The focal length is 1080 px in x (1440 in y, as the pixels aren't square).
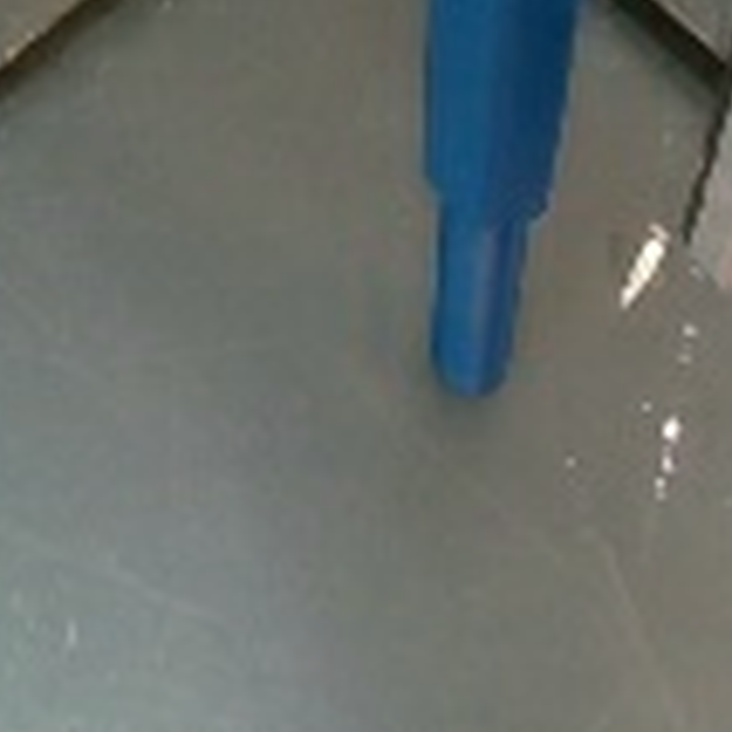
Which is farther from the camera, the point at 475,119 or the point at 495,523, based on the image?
the point at 495,523

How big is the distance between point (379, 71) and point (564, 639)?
10.2 centimetres

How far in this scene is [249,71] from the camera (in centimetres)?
23.6

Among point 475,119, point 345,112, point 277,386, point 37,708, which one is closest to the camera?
point 475,119

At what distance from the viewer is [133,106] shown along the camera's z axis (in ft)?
0.761

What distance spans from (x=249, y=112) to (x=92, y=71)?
1.43 inches

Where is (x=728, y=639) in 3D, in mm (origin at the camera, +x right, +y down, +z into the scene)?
(62, 35, 185)

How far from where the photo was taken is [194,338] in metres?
0.209

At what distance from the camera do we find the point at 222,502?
19.6 cm

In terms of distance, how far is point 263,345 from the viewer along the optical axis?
208mm

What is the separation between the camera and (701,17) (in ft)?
0.741

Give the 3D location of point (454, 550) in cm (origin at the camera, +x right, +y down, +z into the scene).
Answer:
(1.6, 2.4, 19.2)

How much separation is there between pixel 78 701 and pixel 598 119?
13.5cm

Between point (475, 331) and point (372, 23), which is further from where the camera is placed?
point (372, 23)

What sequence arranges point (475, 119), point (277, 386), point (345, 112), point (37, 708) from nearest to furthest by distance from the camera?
1. point (475, 119)
2. point (37, 708)
3. point (277, 386)
4. point (345, 112)

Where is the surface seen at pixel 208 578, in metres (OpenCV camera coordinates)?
(-0.027, 0.027, 0.191)

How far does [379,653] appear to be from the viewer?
18.5 cm

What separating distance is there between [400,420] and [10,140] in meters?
0.096

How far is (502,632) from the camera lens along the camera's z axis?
0.611 ft

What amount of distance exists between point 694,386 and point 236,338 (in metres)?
0.088

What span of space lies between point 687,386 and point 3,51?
150mm

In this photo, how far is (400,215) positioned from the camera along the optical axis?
0.221 m

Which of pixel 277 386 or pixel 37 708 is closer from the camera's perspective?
pixel 37 708
